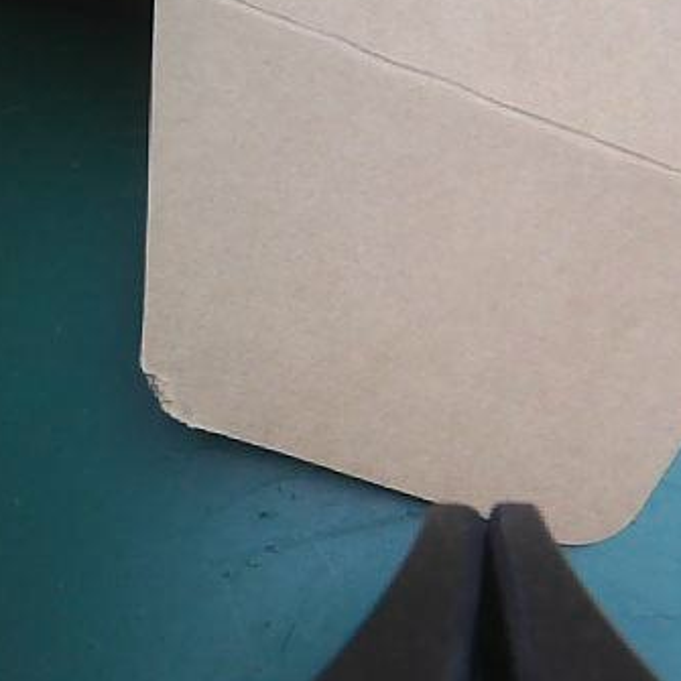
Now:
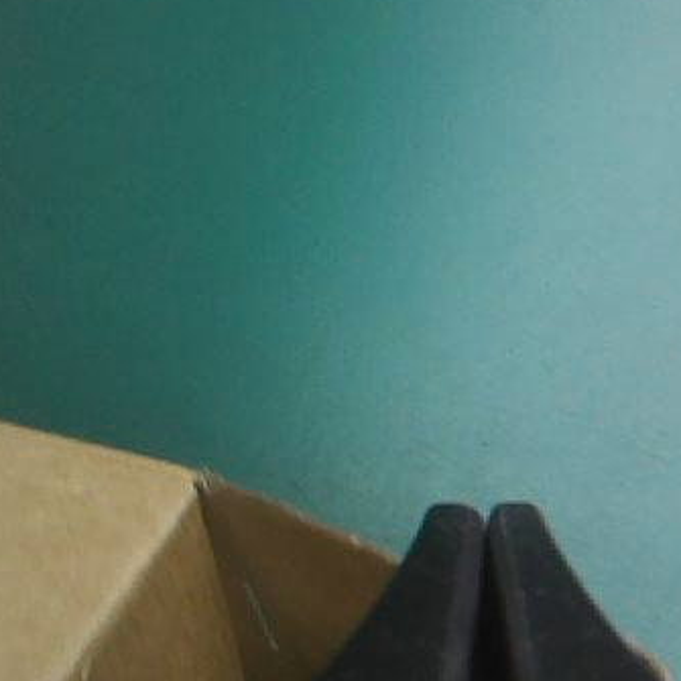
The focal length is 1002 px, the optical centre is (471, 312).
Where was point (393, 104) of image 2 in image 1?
out of view
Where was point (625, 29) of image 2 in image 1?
out of view
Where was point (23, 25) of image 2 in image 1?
out of view
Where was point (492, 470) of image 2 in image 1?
out of view
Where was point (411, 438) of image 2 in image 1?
out of view
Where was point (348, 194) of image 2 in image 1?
out of view
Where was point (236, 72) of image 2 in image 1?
out of view
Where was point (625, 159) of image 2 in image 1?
out of view
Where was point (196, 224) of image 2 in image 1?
out of view
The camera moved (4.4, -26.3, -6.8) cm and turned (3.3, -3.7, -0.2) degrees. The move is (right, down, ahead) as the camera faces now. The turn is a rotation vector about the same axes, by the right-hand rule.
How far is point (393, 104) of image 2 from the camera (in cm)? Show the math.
In image 1: out of view, so can't triangulate
Depth ≈ 45.2 cm
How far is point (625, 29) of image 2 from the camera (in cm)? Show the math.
In image 1: out of view, so can't triangulate
Depth ≈ 45.9 cm
